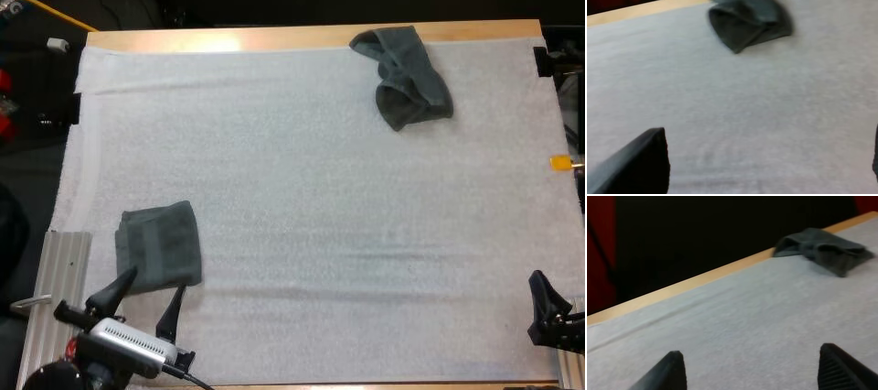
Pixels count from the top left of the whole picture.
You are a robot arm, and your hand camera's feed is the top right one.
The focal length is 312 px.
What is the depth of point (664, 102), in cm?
56.7
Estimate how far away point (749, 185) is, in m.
0.407
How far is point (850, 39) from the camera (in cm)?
53.9
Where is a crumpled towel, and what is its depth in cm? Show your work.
Location: (747, 12)
Edges: (710, 23), (775, 0)
Size in the image = sqrt((775 - 710)**2 + (23 - 0)**2) = 69 px
Real size ~ 13.3 cm
Depth = focal length * real size / size in the image = 312 * 13.3 / 69 = 60.1 cm
